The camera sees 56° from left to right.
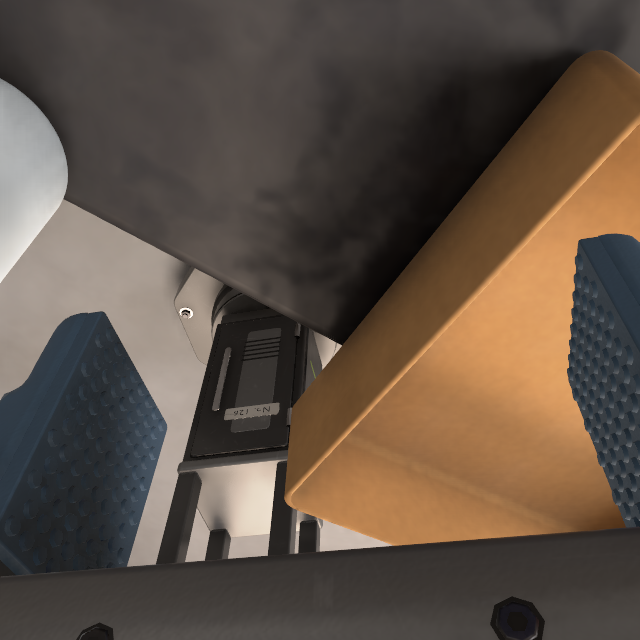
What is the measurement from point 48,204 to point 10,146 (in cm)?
2.8

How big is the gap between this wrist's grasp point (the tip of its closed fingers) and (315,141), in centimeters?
12.9

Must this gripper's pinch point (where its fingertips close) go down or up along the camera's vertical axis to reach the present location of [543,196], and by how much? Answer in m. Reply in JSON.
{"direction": "up", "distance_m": 0.044}

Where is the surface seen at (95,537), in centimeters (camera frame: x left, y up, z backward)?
(4.2, -4.0, -11.2)

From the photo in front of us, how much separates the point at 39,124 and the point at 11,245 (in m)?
0.052

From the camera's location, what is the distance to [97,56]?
218 mm

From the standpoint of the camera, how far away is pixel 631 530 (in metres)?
0.061

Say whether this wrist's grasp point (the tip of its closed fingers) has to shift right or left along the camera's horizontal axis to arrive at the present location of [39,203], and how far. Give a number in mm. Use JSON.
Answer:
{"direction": "left", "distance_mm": 106}

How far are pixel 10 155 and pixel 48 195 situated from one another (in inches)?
0.96

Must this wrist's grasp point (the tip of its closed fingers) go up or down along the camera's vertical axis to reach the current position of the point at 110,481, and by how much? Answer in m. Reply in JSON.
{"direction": "down", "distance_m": 0.026}

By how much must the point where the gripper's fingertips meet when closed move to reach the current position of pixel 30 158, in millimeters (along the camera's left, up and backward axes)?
(107, 62, -81)

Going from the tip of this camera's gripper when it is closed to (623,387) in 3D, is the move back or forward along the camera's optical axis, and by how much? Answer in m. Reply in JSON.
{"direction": "back", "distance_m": 0.034}

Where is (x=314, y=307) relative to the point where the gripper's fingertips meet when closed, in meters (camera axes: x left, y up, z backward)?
(0.008, 0.011, -0.154)

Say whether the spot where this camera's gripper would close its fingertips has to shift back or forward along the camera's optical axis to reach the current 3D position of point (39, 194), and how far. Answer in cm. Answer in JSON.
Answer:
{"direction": "forward", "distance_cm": 8.6}

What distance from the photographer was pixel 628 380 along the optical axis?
9.4cm

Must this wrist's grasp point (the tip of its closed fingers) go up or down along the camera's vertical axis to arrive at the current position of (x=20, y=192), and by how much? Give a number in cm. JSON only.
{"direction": "up", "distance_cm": 4.8}

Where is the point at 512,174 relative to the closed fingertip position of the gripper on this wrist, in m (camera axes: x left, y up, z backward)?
(-0.063, 0.057, -0.084)

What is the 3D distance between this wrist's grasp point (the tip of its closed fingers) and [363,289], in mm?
149

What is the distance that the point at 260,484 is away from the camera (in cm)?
82.5

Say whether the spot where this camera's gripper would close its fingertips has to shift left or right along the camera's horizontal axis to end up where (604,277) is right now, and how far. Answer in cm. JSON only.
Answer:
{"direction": "right", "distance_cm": 4.3}
